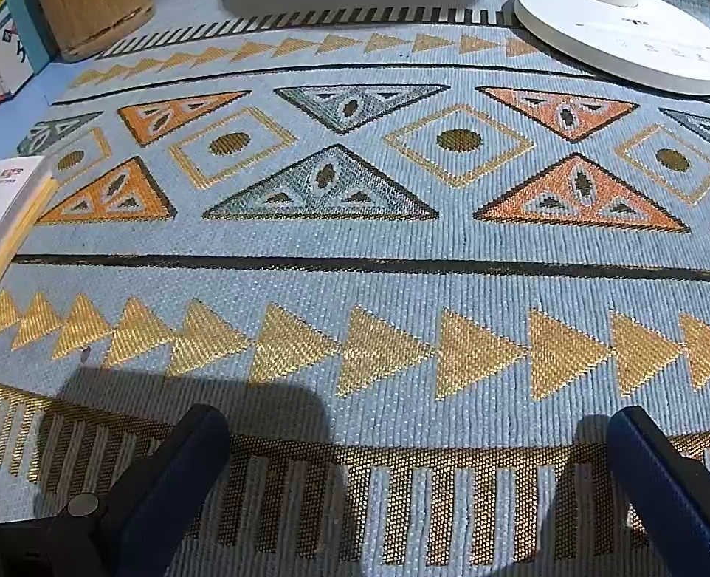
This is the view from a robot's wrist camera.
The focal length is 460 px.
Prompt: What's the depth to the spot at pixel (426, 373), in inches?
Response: Estimated at 4.8 in.

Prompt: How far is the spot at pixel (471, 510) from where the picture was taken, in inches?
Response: Maybe 3.9 in.

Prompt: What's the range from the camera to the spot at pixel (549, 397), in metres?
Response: Close to 0.113 m.

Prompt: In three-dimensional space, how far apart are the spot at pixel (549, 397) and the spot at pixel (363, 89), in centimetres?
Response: I get 16.2 cm.

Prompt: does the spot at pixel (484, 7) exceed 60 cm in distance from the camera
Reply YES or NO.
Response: NO

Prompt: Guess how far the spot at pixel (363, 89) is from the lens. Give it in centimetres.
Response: I'd say 20.3 cm.

